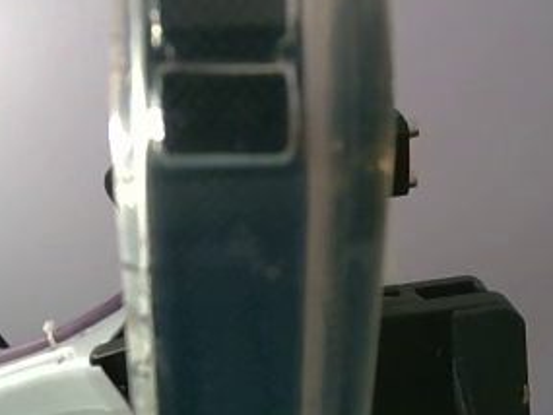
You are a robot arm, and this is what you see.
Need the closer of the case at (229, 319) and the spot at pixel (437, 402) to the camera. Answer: The case at (229, 319)
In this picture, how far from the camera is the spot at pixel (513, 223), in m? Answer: Roughly 0.769 meters
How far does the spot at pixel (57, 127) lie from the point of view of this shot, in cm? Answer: Roughly 78.0 centimeters
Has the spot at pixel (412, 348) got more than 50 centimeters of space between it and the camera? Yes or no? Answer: No
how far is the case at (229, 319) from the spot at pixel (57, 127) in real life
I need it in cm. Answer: Roughly 76.6 centimeters
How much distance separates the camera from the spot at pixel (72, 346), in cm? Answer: Roughly 42.1 centimeters
